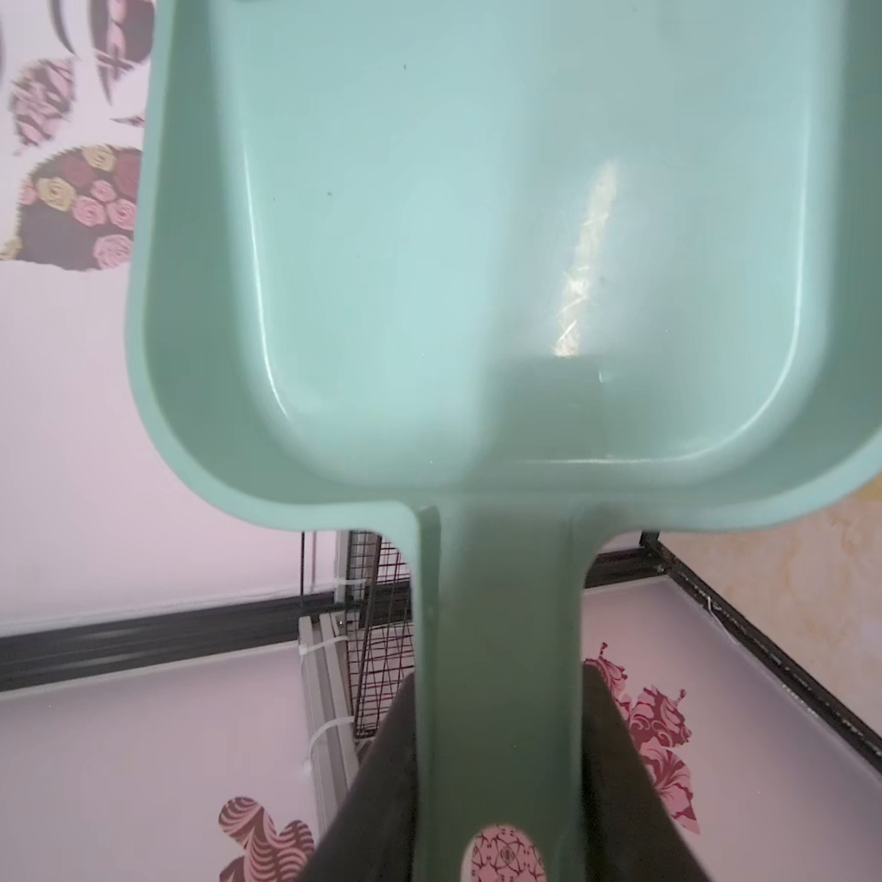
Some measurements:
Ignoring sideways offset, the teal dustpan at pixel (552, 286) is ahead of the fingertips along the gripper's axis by 5 centimeters.
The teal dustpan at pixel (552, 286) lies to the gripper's right.
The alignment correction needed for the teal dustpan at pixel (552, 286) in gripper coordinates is 2 centimeters right and 6 centimeters up.
